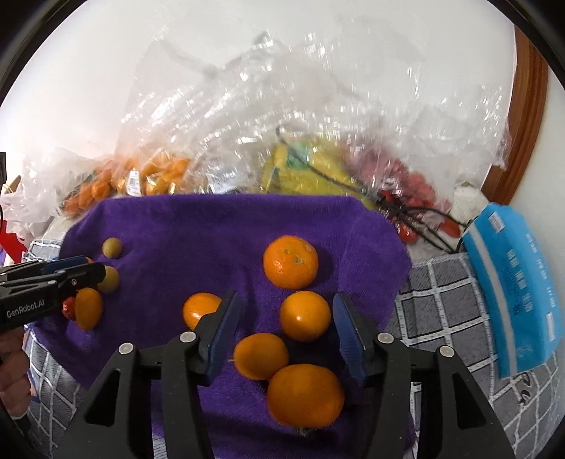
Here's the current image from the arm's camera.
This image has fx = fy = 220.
Which way should someone move the grey checked cloth at x=440, y=303 so it appears centred left-to-right in the photo, with the camera unchanged?

Left.

which direction in depth does the larger orange at x=201, y=305 travel to get to the towel at x=185, y=246: farther from the camera or closer to it?

Farther.

Someone wants to drag the larger orange at x=201, y=305 to the large orange at x=289, y=258. Do they drag it right or left in the picture?

Right.

Going by the photo, to move the large orange at x=289, y=258 to where the towel at x=185, y=246 is, would you go right or left?

Left.

Would the large orange at x=289, y=258 be too wide to fit between fingers spread 1.9 centimeters apart? (yes/no)

Yes.

